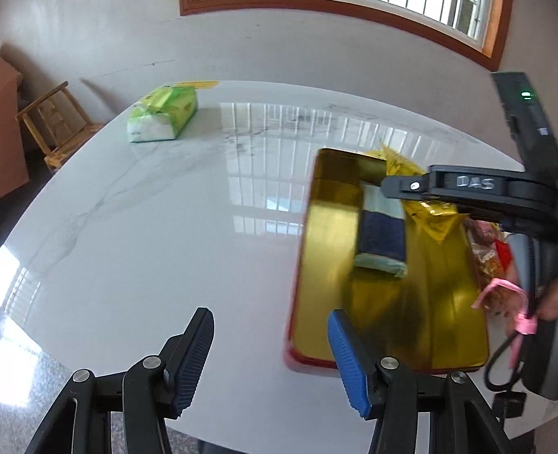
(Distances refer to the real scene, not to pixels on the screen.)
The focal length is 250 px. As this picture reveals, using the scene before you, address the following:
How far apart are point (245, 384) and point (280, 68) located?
1.205 meters

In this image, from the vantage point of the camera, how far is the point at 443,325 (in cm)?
20.6

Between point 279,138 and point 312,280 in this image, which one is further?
point 279,138

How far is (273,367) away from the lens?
0.604 ft

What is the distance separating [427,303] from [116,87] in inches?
65.99

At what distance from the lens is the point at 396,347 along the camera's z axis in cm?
19.5

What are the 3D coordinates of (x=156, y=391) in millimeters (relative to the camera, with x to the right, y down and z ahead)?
(-37, 49, 58)

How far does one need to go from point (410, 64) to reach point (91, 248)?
1304mm

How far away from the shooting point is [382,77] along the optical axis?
952 mm

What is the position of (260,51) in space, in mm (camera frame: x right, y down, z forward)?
(-75, -809, 955)

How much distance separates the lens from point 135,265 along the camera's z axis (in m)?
0.237

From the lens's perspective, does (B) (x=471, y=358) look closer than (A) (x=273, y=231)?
Yes

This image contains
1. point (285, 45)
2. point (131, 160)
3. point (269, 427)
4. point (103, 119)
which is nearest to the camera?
point (269, 427)

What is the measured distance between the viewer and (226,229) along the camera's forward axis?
0.897 feet

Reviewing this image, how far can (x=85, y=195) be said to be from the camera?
30.4 cm

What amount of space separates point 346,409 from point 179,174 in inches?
13.49

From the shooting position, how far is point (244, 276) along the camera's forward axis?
0.238 meters

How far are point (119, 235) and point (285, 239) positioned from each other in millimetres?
198

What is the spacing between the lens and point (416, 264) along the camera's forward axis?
0.255 metres

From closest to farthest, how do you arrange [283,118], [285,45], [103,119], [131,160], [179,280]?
[179,280]
[131,160]
[283,118]
[285,45]
[103,119]

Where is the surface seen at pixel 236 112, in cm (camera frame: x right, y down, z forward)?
(-8.1, -22.8, 46.2)

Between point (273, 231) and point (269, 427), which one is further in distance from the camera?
point (273, 231)

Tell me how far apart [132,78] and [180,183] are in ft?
4.168
